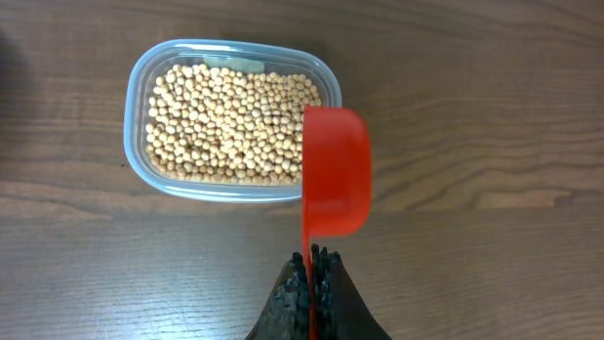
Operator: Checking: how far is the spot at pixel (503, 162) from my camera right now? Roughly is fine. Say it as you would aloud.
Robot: Thirty-five centimetres.
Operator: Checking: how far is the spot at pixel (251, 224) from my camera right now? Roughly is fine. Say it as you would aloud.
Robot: Thirty centimetres.
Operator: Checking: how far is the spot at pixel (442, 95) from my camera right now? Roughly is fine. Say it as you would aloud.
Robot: Thirty-five centimetres.
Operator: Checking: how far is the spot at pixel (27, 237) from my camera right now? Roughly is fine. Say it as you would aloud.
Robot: Twenty-seven centimetres.
